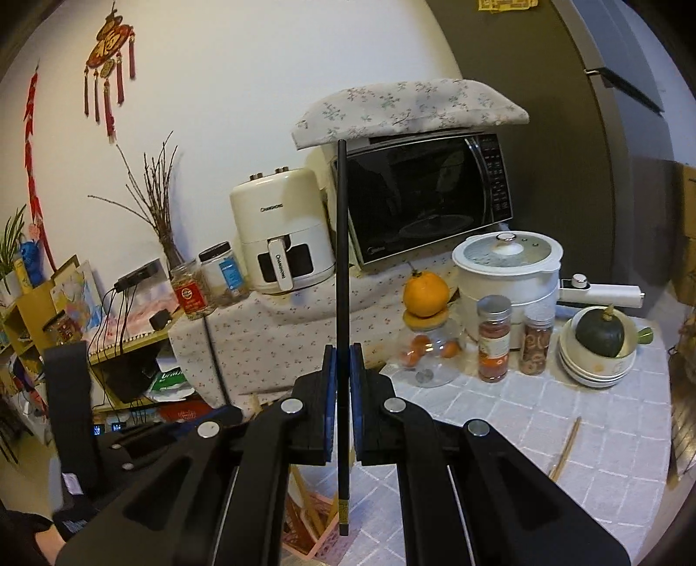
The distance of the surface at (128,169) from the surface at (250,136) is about 0.486 metres.
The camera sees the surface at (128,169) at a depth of 0.670 metres.
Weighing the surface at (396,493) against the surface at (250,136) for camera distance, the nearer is the surface at (396,493).
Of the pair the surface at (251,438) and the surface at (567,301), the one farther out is the surface at (567,301).
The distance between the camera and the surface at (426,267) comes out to 0.669 metres.
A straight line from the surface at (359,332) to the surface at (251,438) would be 0.644 metres long.
